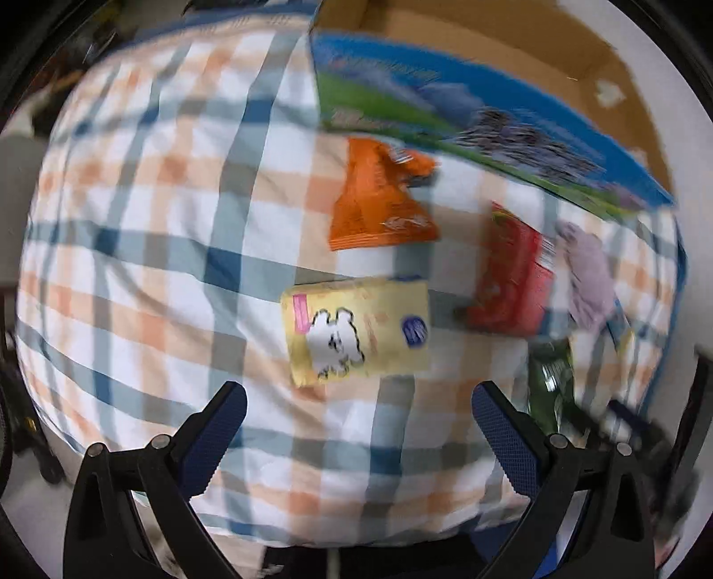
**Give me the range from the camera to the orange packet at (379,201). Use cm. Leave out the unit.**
20.8

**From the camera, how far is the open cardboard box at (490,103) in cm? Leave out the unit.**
11.9

